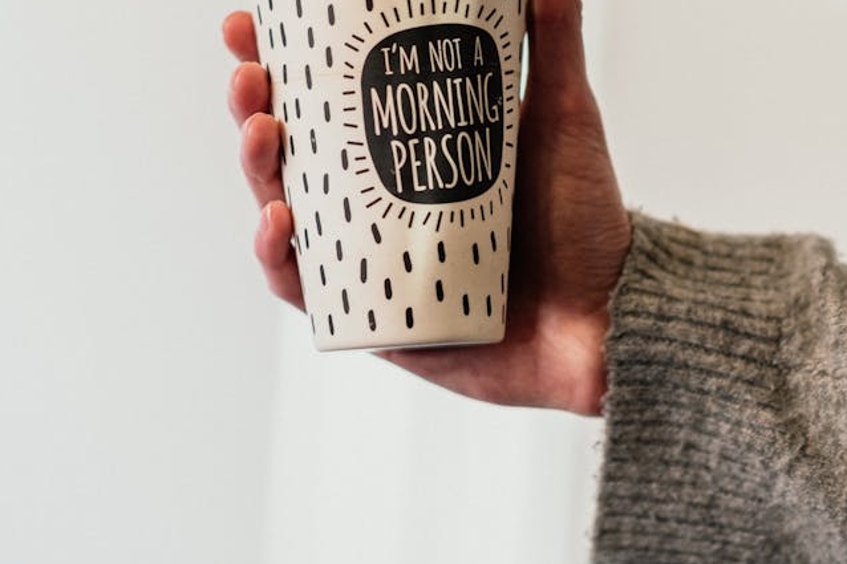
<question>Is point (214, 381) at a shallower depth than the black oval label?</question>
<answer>no</answer>
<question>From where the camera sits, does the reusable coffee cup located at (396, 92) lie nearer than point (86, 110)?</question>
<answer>yes</answer>
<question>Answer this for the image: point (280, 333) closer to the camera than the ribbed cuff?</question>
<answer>no</answer>
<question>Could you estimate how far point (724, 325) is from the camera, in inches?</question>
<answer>That's 27.4 in.</answer>
